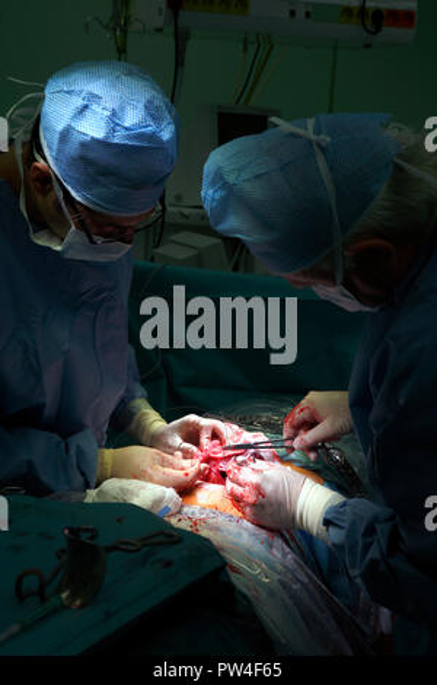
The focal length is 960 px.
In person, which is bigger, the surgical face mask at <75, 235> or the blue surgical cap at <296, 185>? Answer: Larger one: the blue surgical cap.
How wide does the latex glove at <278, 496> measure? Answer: 0.09 m
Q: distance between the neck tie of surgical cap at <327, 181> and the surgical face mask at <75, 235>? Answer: ~0.38 m
